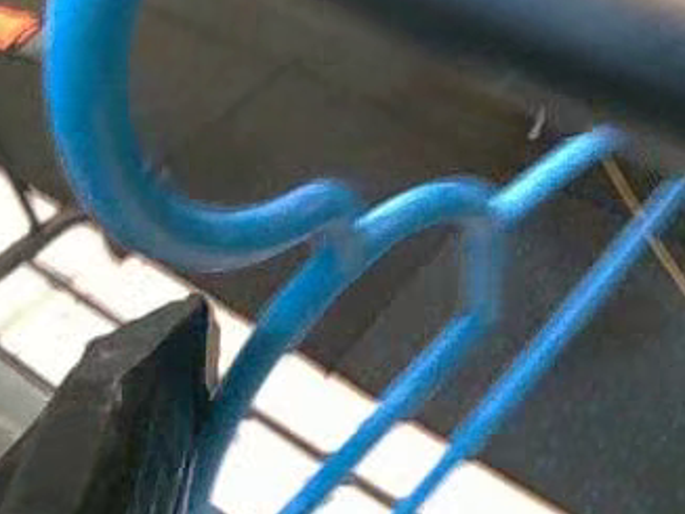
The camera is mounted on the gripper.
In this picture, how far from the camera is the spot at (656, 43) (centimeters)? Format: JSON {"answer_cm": 5.9}
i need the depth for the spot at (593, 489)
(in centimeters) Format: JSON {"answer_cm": 92.1}
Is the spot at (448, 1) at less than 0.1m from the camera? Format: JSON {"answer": true}
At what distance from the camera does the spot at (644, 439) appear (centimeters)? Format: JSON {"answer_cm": 95.0}
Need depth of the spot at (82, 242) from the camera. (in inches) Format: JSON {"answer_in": 48.6}
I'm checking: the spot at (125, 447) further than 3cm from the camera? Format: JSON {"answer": true}
